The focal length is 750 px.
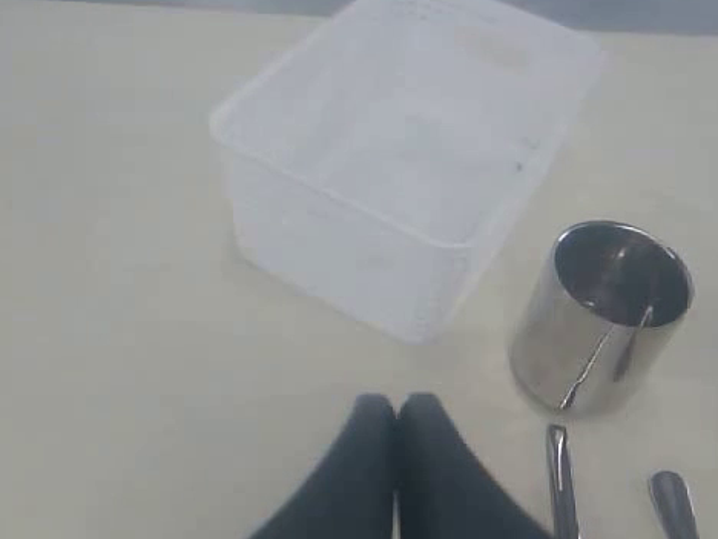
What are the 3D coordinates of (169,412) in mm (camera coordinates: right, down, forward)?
(-90, 68, 367)

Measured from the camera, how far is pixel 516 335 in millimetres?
395

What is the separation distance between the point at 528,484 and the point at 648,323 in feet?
0.316

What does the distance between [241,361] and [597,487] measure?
18.6 centimetres

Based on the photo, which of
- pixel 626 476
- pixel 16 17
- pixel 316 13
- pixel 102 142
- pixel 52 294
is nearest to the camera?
pixel 626 476

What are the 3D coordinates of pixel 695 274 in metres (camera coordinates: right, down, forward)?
(0.212, 0.003, 0.467)

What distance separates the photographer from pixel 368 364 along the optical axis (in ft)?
1.298

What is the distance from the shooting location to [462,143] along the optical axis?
535mm

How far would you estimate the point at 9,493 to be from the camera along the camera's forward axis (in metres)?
0.334

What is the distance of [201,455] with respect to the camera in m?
0.352

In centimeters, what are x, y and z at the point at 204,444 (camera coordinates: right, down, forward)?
(-7.1, 8.1, 35.7)

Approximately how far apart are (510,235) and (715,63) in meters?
0.328

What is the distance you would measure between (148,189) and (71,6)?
0.232 m

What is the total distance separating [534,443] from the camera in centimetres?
37.2

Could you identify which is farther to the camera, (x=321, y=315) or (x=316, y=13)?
(x=316, y=13)

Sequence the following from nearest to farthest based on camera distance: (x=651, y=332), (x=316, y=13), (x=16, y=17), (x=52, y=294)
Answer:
(x=651, y=332) < (x=52, y=294) < (x=16, y=17) < (x=316, y=13)

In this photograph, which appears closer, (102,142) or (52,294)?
(52,294)

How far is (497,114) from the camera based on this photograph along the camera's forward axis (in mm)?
541

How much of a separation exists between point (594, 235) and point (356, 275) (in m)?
0.120

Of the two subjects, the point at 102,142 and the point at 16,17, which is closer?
the point at 102,142

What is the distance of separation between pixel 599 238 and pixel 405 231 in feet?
0.336

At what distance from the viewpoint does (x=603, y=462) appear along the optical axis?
0.368 m

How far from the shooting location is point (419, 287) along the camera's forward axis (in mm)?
361
